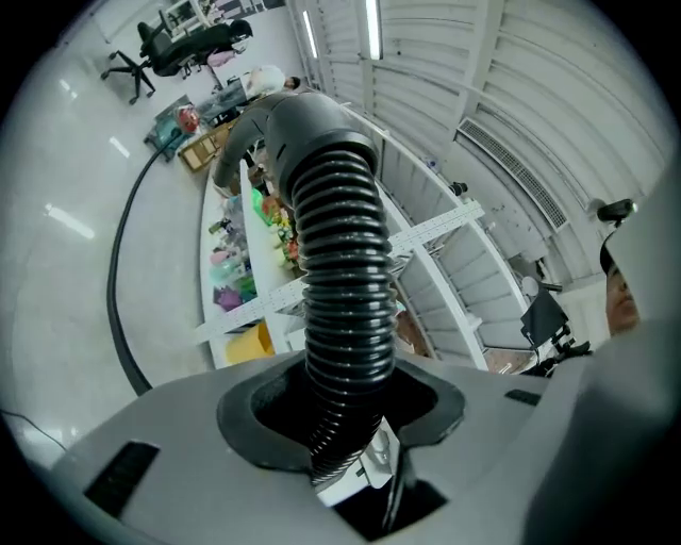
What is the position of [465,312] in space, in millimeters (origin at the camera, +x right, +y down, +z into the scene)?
(1085, 356, 1196)

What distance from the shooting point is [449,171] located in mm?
1431

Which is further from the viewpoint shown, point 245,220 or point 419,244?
point 245,220

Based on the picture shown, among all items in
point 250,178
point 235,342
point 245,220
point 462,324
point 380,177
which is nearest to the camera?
point 462,324

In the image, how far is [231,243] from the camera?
1.066 m

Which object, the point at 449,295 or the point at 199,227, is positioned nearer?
the point at 449,295

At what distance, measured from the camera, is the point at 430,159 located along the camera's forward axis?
1882mm

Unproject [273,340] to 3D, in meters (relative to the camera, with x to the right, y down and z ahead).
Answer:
(-0.347, 0.347, 0.748)

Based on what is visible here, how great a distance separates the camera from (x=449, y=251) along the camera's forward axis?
1175mm

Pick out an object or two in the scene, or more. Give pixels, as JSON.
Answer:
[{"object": "ribbed hose", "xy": [344, 318]}]

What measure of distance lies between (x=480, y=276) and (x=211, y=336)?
179.9cm

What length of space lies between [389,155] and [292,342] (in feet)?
5.483

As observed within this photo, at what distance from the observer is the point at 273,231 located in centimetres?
127.3

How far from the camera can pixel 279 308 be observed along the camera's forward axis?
0.794 metres

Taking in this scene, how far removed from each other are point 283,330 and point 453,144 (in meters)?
2.177

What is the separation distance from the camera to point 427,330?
1193mm

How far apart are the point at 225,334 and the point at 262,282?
0.459 metres

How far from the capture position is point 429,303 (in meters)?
0.989
